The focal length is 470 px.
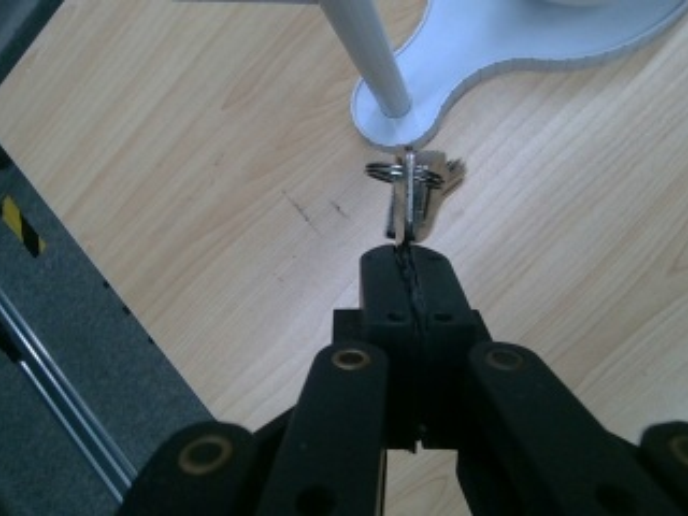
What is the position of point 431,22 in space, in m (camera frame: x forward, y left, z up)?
(0.291, -0.055, 0.148)

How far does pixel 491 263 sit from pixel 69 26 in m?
0.383

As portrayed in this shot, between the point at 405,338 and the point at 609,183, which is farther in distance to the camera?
the point at 609,183

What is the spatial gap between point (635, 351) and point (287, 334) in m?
0.213

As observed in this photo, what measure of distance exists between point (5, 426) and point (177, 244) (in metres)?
1.131

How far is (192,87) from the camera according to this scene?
350 millimetres

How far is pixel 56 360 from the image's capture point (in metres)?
1.100

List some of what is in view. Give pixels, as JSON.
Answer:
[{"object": "keys", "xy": [413, 188]}]

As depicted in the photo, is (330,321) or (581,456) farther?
(330,321)

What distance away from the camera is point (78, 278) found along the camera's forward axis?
3.587ft

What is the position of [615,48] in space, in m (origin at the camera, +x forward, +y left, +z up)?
(0.260, -0.154, 0.119)

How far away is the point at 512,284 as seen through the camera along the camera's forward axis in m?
0.281

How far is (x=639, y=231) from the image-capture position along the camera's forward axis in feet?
0.863

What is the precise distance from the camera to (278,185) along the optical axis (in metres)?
0.327

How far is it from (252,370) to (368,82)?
203 millimetres

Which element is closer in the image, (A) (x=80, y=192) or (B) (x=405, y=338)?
(B) (x=405, y=338)

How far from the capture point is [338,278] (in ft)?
1.023

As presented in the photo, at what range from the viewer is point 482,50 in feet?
0.921
